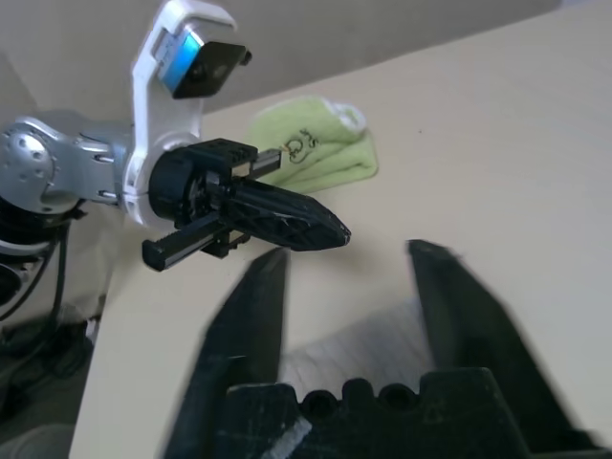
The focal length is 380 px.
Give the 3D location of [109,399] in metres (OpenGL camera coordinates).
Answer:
(-0.132, -0.117, -0.258)

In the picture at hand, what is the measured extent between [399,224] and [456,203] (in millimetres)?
68

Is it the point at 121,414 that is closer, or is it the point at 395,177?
the point at 121,414

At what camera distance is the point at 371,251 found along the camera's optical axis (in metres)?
0.34

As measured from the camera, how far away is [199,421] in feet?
0.22

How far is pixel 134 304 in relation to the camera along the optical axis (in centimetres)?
31.7

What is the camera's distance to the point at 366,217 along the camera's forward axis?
374 mm

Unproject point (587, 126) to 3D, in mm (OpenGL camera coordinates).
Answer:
(359, 129, -467)

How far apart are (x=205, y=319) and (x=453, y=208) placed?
0.26 metres

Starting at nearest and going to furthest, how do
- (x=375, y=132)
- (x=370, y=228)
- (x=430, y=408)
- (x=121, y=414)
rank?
(x=430, y=408), (x=121, y=414), (x=370, y=228), (x=375, y=132)

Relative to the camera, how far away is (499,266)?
31.4cm

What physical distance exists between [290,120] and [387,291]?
0.24 m

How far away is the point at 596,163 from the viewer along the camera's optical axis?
1.344ft

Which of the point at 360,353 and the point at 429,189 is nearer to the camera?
the point at 360,353

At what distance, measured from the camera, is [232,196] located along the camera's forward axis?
9.08 inches

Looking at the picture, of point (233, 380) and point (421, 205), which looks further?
point (421, 205)

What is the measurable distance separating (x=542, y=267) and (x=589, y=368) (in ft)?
0.29

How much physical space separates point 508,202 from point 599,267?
9.8 cm

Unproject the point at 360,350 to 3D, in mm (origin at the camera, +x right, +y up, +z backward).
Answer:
(41, -85, -264)

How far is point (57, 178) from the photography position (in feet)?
0.91

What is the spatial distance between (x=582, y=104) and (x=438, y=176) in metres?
0.28

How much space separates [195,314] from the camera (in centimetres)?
30.4

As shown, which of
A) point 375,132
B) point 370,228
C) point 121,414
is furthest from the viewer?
point 375,132
